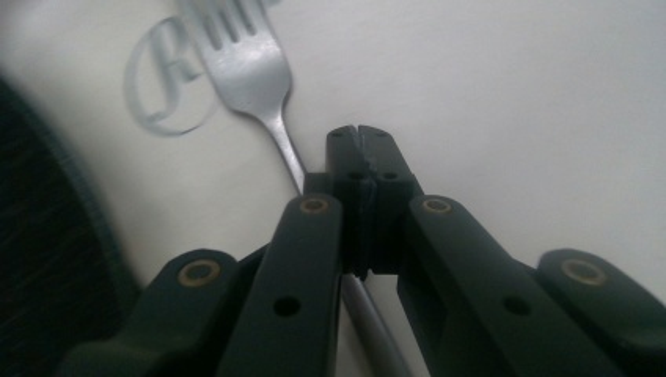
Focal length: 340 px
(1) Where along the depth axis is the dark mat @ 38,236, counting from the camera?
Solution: 3.4 inches
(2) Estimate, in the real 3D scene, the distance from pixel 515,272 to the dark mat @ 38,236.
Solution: 4.4 inches
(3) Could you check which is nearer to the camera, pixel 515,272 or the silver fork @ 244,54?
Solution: pixel 515,272
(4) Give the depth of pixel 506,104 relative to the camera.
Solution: 4.5 inches
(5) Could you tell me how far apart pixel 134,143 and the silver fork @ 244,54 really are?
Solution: 1.8 inches
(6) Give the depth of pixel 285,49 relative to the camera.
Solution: 4.3 inches
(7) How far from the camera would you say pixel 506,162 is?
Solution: 4.5 inches
